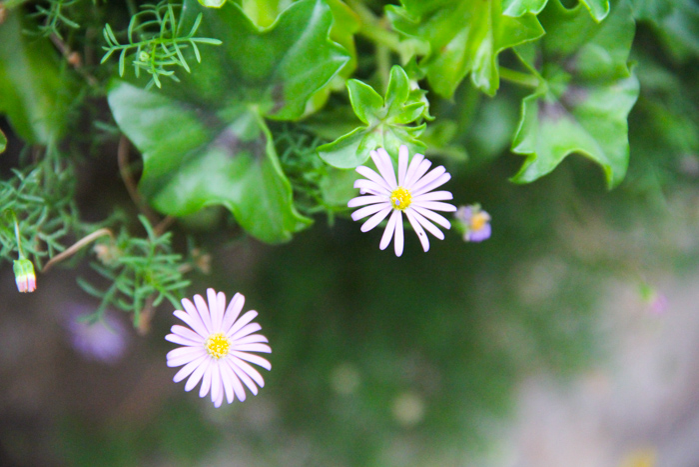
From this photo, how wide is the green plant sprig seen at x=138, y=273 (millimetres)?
Around 20 mm across.
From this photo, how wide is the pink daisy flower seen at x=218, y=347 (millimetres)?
Around 21 mm across.
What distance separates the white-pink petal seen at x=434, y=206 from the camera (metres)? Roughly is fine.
It's about 0.15 m away.
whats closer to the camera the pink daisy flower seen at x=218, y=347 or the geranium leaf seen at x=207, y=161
The pink daisy flower, it seems.
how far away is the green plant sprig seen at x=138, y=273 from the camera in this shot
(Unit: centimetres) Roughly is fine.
Maybe 18 cm.
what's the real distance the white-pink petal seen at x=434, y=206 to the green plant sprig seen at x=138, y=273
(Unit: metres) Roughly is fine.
Straight line: 0.08 m.
